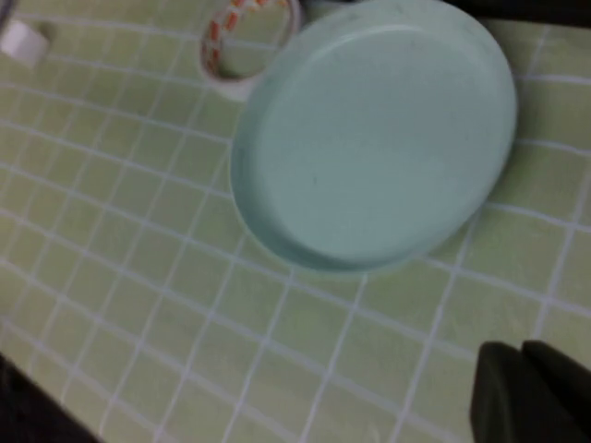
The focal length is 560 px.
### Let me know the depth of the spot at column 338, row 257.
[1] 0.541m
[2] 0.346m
[2] 0.346m

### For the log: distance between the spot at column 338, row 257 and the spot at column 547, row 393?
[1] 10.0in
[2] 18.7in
[1] 10.0in

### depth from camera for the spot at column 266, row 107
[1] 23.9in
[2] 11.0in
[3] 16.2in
[3] 16.2in

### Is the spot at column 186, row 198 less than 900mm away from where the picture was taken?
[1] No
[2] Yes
[2] Yes

